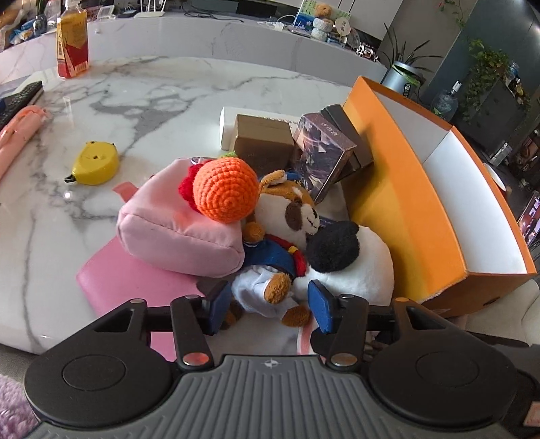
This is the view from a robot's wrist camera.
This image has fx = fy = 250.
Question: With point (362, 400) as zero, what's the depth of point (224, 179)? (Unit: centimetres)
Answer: ~9.9 centimeters

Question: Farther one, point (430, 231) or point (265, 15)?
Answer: point (265, 15)

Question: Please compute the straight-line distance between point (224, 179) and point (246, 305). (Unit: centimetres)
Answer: ~8.7 centimeters

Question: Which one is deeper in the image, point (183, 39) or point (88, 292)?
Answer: point (183, 39)

